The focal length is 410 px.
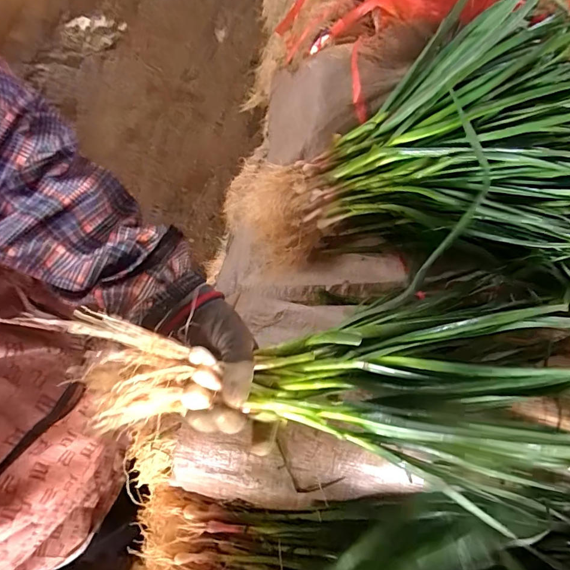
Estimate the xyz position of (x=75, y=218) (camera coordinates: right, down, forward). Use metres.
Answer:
(-0.160, -0.050, 0.339)

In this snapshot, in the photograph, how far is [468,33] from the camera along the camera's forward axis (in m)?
0.571

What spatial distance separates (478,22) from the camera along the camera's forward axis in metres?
0.580

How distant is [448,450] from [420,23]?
0.701 meters

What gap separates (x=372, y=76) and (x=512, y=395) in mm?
571

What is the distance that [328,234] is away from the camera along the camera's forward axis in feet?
2.152

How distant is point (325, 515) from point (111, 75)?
197.6 centimetres

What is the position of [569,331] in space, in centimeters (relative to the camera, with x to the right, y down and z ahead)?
(36.0, 5.8, 48.4)

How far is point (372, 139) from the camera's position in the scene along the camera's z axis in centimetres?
61.0

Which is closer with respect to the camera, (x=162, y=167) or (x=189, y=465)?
(x=189, y=465)

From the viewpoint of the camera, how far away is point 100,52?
6.345 ft

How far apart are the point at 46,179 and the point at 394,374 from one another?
1.076ft

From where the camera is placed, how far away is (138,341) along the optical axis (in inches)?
12.66

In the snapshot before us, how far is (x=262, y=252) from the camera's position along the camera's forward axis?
692 millimetres

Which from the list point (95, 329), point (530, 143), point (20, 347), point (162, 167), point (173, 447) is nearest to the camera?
point (95, 329)

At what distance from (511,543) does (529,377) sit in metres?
0.166

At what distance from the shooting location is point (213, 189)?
1499 millimetres

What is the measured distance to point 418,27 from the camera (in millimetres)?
716

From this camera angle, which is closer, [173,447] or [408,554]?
[408,554]

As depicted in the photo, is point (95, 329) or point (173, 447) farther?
point (173, 447)

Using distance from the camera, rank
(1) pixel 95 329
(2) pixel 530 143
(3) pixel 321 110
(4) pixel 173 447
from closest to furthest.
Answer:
(1) pixel 95 329
(4) pixel 173 447
(2) pixel 530 143
(3) pixel 321 110

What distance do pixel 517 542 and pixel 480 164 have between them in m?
0.457

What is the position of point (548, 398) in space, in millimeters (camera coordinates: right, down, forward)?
(292, 125, 423)
